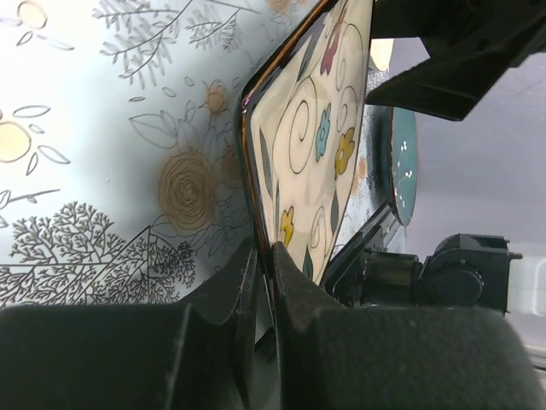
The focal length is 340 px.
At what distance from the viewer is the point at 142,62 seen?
14.1cm

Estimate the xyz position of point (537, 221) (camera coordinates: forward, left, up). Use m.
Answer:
(0.537, -0.441, -0.022)

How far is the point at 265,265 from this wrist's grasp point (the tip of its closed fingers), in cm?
1.6

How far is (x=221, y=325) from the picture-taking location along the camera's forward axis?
0.187 feet

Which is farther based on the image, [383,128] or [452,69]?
[383,128]

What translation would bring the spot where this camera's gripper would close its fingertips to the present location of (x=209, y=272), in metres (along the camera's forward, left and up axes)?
(0.029, 0.029, -0.016)

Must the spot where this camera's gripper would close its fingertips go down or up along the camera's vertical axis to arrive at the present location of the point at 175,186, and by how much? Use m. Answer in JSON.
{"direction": "up", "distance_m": 0.028}

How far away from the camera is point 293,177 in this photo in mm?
172

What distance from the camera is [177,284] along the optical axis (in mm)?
159

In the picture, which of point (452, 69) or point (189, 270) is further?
point (452, 69)

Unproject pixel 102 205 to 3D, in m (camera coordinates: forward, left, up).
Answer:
(0.127, 0.062, 0.001)

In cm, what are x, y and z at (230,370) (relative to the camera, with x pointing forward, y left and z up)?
(6.6, 0.7, -3.2)

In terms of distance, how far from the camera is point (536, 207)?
53.4 centimetres

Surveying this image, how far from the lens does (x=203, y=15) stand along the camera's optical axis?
0.173m

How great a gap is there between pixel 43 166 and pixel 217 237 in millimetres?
94

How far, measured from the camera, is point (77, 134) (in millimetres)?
118

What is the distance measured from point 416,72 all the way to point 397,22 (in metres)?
0.084

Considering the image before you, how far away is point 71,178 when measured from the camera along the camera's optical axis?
0.382 feet

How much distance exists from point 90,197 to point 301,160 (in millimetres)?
102

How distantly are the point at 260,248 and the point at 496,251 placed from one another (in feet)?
0.914

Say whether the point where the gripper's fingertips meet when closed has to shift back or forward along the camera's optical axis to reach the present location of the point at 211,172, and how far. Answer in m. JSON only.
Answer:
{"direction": "forward", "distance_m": 0.029}

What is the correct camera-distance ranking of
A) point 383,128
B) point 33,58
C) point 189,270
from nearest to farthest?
1. point 33,58
2. point 189,270
3. point 383,128

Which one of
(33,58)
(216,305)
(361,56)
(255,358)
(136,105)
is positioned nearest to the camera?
(216,305)

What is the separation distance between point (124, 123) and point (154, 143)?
0.016m

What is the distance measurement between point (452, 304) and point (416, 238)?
351 millimetres

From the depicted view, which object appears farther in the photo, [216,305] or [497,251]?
[497,251]

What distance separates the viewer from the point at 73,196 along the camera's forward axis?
117 mm
